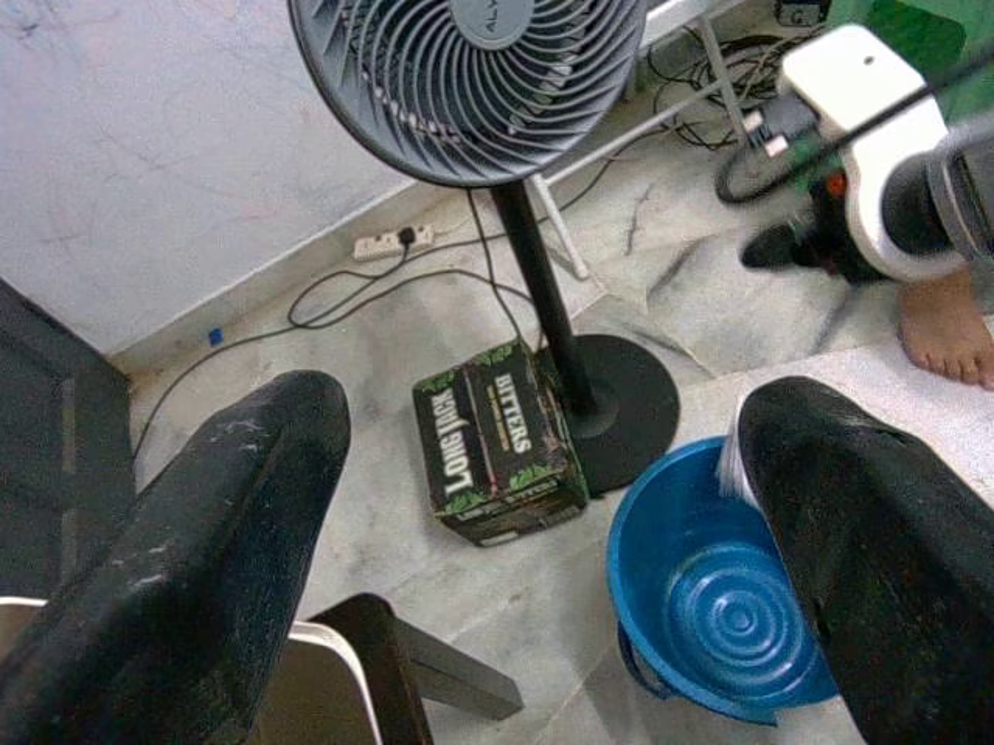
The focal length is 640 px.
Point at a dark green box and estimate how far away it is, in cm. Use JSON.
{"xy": [505, 480], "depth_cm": 82.4}
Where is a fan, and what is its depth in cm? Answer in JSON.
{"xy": [463, 92], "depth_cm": 46.2}
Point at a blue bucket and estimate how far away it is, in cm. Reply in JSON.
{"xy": [712, 629], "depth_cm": 78.7}
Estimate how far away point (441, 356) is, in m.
1.146
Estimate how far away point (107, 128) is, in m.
1.037
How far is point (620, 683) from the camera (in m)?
0.791
